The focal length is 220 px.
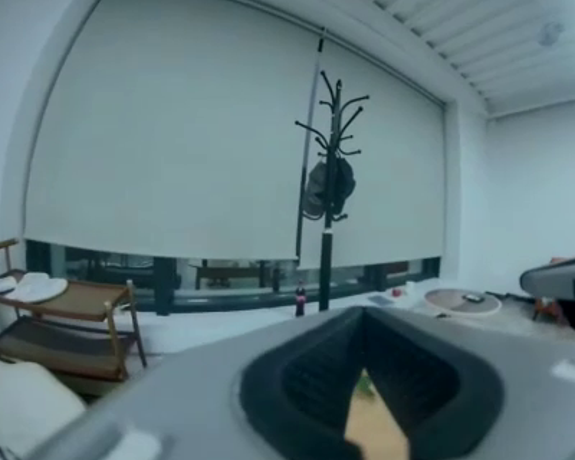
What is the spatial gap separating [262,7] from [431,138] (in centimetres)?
205.8

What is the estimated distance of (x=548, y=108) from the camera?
1.177 metres

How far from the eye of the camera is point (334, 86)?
1.434m

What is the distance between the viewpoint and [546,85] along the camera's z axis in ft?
3.207

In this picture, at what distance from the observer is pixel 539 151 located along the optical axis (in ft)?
4.665

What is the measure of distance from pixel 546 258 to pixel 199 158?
376.2cm

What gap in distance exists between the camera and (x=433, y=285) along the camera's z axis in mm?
1868

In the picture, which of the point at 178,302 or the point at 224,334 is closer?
the point at 224,334

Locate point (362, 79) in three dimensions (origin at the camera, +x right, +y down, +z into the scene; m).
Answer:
(0.582, -1.298, 1.509)

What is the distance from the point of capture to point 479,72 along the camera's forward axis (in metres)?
1.398

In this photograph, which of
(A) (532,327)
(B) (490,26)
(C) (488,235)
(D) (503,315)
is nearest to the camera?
(B) (490,26)

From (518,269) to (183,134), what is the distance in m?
3.802

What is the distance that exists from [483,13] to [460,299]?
247.0 cm

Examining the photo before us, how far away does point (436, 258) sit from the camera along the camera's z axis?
6.736 ft

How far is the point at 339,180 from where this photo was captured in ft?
3.085

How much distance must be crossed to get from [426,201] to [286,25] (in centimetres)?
206.0

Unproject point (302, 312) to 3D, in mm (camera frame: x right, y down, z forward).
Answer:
(78, 523, 1367)

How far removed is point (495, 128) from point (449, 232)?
190.9cm

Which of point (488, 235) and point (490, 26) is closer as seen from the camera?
point (490, 26)

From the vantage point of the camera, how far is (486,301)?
1.173 metres

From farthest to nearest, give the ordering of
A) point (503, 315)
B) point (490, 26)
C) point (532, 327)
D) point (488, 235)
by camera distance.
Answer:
point (488, 235) → point (503, 315) → point (532, 327) → point (490, 26)

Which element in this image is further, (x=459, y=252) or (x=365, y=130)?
(x=459, y=252)

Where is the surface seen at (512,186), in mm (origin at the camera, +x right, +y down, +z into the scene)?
(2944, -496, 1830)
